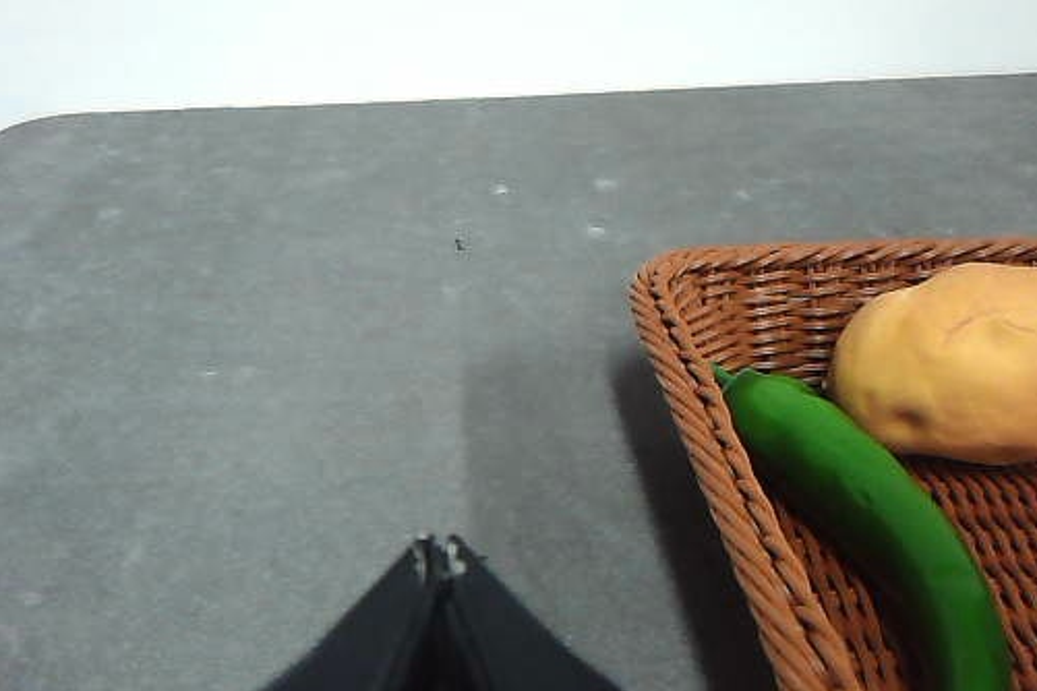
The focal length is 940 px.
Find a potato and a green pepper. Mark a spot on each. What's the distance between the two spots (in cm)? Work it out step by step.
Potato: pixel (963, 365), depth: about 28.7 cm
Green pepper: pixel (824, 464), depth: about 28.1 cm
Offset in the image plane: about 5.3 cm
Depth offset = 28.7 - 28.1 = 0.6 cm
Distance = sqrt(offset in the image plane^2 + depth offset^2) = sqrt(5.3^2 + 0.6^2) = 5.3 cm
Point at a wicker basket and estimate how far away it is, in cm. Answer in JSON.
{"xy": [737, 305], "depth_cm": 35.2}
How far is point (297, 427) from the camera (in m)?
0.372
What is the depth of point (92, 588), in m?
0.300
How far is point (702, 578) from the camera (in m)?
0.296
